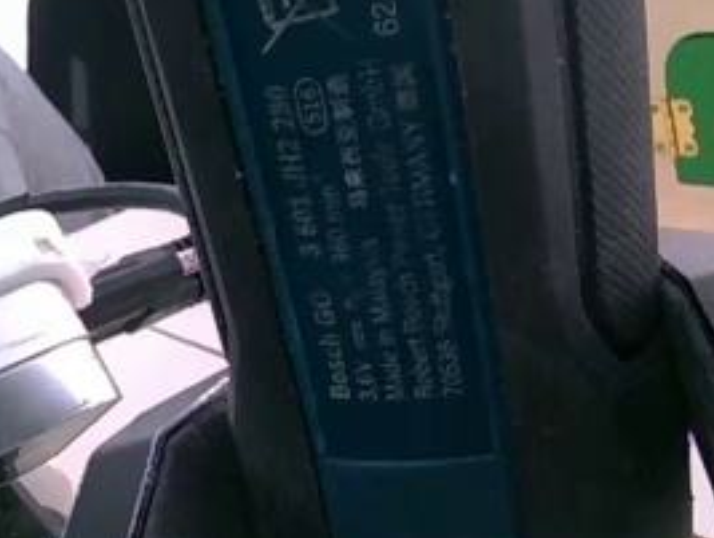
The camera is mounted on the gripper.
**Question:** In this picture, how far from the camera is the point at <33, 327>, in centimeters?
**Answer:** 14.5 centimeters

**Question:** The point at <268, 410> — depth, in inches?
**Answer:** 2.9 inches

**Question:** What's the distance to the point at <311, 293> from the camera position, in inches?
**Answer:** 2.7 inches

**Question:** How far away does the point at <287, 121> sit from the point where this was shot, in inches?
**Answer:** 2.5 inches

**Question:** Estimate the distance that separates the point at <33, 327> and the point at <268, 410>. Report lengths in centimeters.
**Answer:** 8.1 centimeters

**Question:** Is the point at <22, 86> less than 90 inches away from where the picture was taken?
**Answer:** yes

